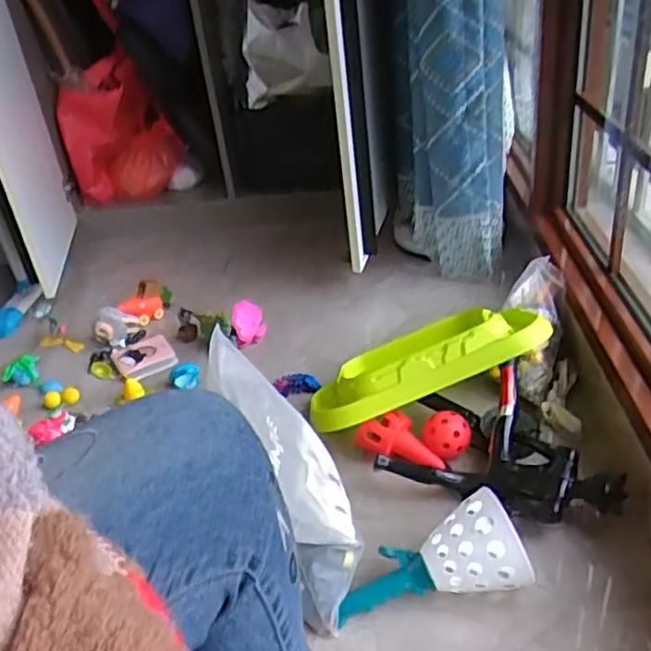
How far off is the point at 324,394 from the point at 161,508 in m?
0.813

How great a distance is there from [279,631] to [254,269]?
1368mm

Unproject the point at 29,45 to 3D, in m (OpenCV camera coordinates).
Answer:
(-0.781, -0.737, 1.796)

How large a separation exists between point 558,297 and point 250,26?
1095 mm

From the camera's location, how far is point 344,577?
33.05 inches

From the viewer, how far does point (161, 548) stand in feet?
1.217

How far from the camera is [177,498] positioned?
378mm

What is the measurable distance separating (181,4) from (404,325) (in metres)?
1.055

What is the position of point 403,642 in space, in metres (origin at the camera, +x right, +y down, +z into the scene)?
(0.092, 0.373, 0.804)

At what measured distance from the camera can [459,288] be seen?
5.125 ft

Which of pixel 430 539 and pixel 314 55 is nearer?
pixel 430 539

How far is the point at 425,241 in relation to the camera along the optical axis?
1.617 metres

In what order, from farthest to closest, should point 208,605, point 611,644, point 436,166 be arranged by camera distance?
point 436,166 → point 611,644 → point 208,605

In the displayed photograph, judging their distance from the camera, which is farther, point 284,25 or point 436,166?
point 284,25

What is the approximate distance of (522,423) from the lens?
1.085 metres

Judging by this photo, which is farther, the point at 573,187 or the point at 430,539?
the point at 573,187

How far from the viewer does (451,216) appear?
4.885 ft

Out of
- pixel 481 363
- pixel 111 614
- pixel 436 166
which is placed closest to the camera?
pixel 111 614

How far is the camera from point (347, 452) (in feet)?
3.475

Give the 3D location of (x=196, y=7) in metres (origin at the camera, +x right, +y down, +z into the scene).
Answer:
(-0.331, -0.816, 1.752)

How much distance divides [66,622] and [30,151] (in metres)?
1.819

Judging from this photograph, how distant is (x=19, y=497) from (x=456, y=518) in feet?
2.078

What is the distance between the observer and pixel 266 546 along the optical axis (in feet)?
1.383
